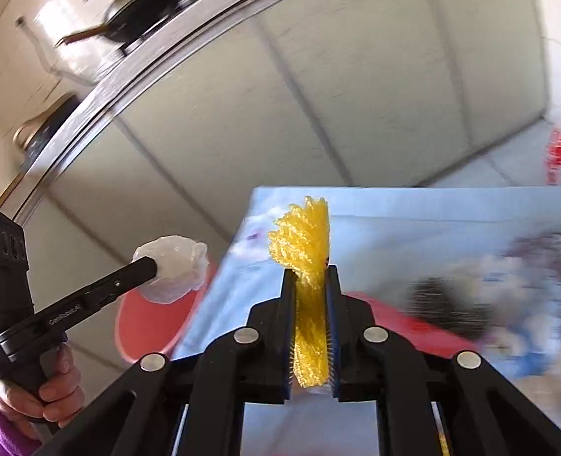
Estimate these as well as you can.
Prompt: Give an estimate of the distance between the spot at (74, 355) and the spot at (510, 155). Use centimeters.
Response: Roughly 140 cm.

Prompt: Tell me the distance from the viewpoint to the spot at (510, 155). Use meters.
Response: It's about 0.75 m away.

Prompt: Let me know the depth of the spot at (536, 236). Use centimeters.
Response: Estimated at 20 cm.

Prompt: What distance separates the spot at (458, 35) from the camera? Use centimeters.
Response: Somewhere near 54 cm.

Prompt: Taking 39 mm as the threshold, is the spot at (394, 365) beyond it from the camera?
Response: Yes.

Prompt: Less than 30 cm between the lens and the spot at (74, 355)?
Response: No.

